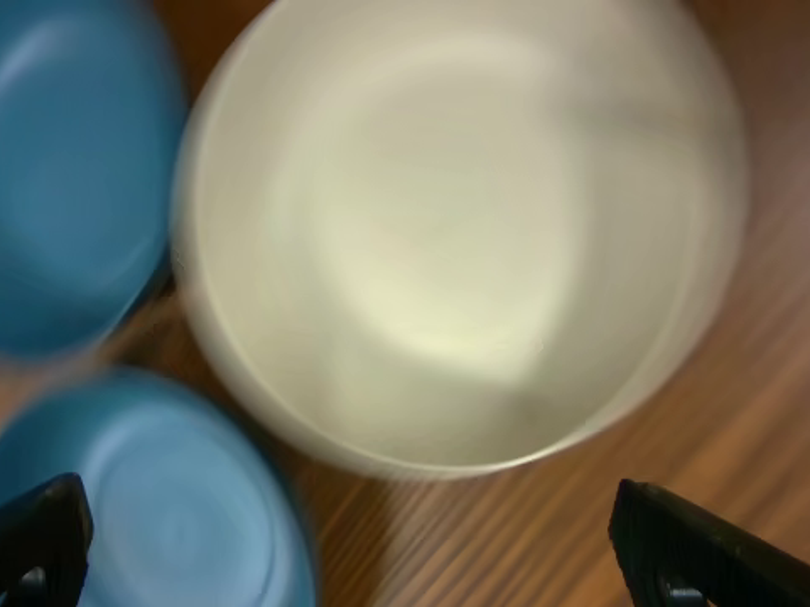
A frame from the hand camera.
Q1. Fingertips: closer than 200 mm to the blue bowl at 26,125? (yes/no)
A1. no

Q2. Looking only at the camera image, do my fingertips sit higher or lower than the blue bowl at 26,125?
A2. lower

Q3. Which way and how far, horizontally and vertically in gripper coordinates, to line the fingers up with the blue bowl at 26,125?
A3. left: 203 mm, up: 33 mm

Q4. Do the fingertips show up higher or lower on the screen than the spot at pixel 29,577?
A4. higher

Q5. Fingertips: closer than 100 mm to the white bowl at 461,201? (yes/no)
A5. no

